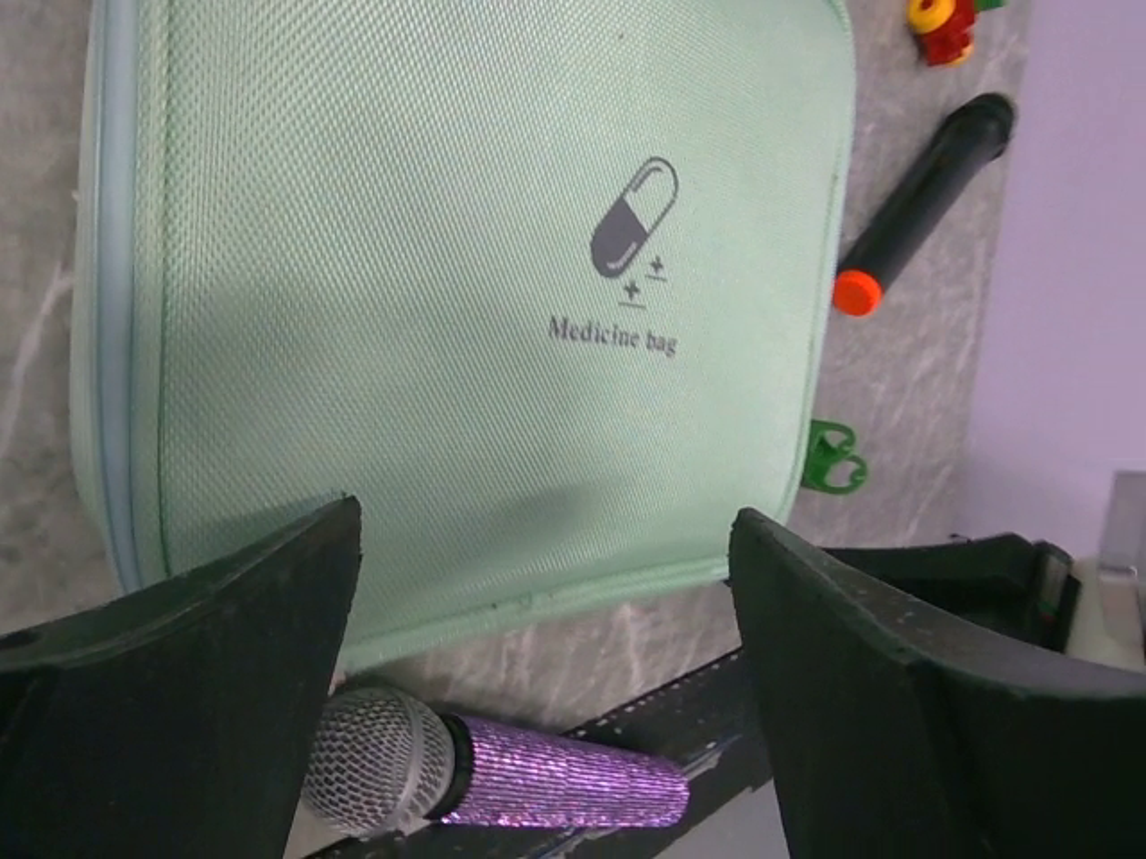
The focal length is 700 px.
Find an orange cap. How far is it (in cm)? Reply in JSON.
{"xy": [856, 294], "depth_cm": 46.1}
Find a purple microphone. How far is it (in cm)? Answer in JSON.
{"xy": [391, 761], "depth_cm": 24.1}
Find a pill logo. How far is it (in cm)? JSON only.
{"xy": [647, 197], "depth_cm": 20.1}
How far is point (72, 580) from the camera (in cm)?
20.6
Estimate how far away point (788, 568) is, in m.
0.108
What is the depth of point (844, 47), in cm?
25.6
